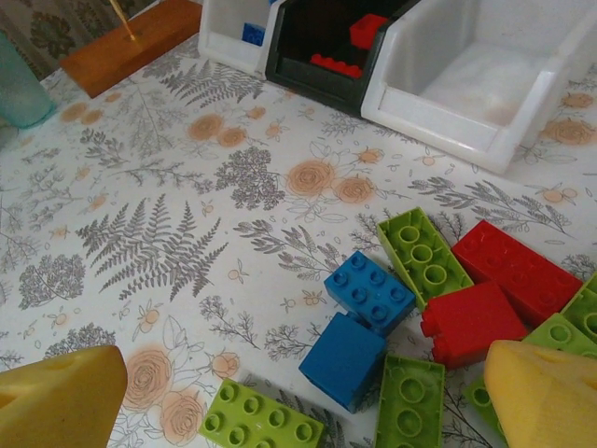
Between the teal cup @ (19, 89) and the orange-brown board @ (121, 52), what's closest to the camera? The teal cup
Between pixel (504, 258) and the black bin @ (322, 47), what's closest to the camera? Pixel (504, 258)
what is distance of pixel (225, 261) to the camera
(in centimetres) 28.1cm
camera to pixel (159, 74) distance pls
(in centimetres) 47.7cm
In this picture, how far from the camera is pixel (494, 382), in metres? 0.091m
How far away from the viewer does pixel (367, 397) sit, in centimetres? 20.5cm
